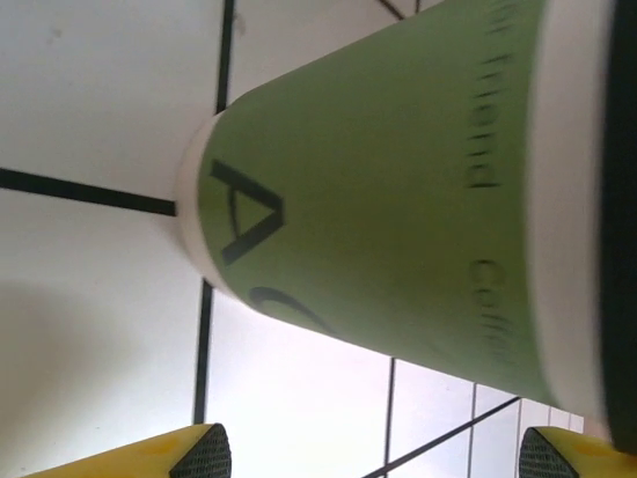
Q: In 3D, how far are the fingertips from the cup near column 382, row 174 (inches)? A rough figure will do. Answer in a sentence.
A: From the fingertips, the distance to the cup near column 382, row 174 comes to 2in.
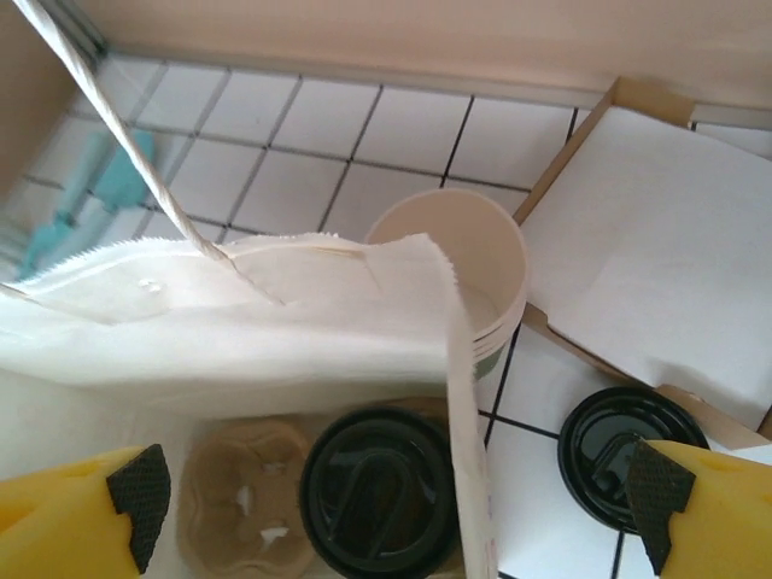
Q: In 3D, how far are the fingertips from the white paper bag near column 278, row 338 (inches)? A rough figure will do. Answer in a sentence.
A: From the fingertips, the distance to the white paper bag near column 278, row 338 comes to 5in.
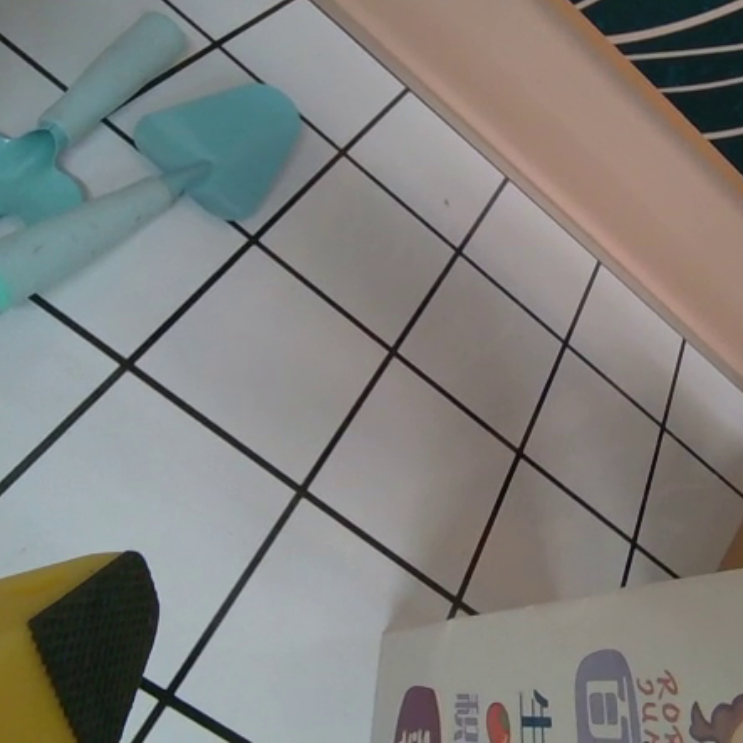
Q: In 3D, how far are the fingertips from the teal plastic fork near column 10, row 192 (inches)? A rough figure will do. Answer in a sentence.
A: From the fingertips, the distance to the teal plastic fork near column 10, row 192 comes to 12in.
